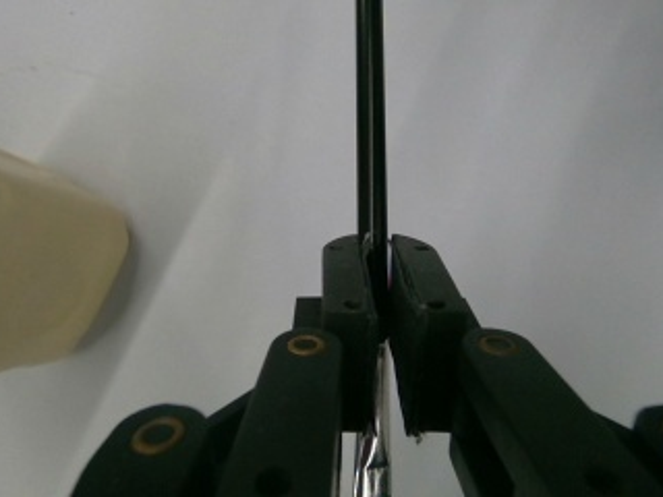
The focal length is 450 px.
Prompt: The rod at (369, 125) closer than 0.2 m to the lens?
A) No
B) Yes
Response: B) Yes

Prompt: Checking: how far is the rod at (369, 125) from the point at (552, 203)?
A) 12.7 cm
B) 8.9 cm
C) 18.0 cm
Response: A) 12.7 cm

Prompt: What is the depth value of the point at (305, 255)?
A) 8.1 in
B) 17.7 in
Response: A) 8.1 in

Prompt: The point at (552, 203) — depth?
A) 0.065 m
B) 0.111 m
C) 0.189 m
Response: C) 0.189 m

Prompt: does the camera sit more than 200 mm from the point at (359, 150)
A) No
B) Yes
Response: A) No

